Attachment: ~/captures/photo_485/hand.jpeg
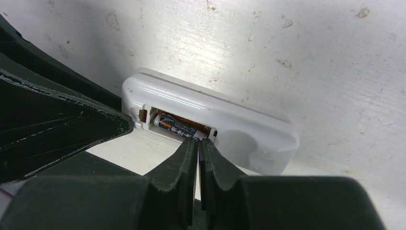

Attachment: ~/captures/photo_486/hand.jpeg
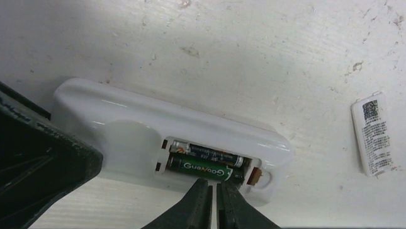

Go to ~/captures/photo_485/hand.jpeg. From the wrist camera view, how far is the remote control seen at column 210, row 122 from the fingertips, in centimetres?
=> About 1.8 centimetres.
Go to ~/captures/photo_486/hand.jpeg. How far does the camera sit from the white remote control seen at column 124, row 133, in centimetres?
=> About 13.5 centimetres.
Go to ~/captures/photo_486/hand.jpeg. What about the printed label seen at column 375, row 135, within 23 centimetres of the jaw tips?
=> Yes.
